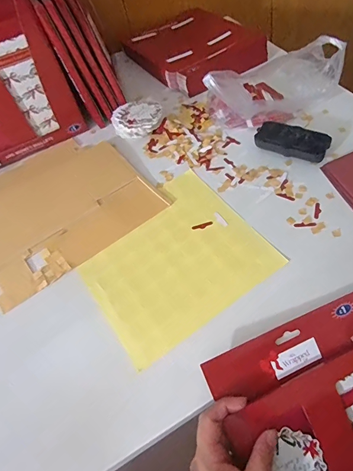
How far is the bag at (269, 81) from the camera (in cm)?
57.0
